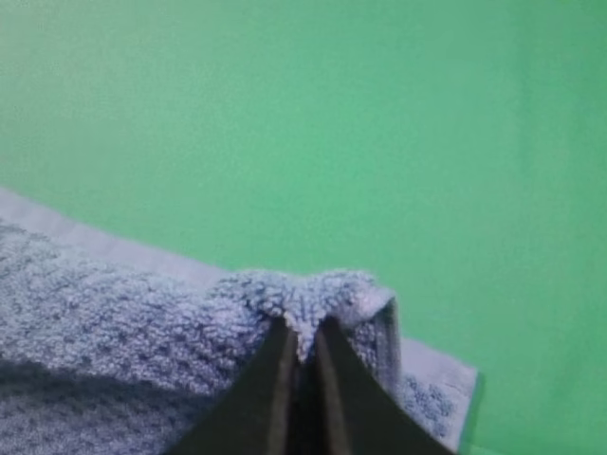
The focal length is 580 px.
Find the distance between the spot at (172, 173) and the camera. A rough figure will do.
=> 12 in
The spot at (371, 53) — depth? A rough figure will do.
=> 13 in
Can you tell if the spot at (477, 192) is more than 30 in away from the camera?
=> no
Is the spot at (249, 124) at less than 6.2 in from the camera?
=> no
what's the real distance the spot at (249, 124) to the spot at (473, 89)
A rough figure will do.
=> 5 in
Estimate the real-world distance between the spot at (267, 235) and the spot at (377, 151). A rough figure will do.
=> 3 in
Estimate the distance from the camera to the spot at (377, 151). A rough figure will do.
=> 12 in
